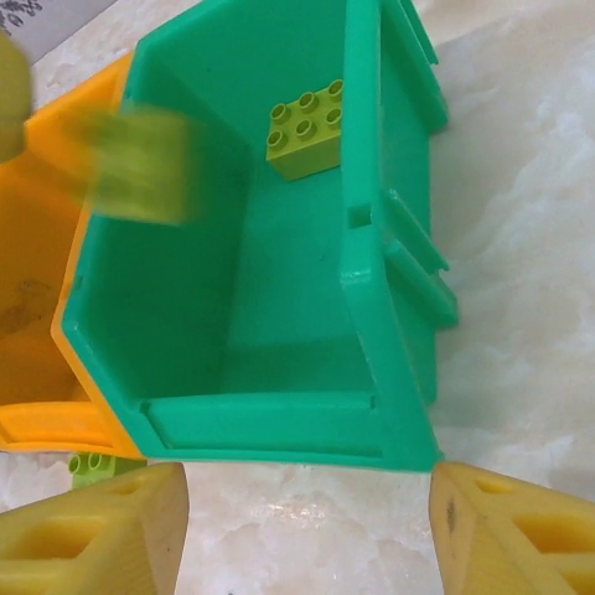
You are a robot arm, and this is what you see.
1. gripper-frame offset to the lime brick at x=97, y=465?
9.9 cm left, 9.7 cm down and 10.5 cm forward.
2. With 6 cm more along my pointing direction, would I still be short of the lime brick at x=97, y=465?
Yes.
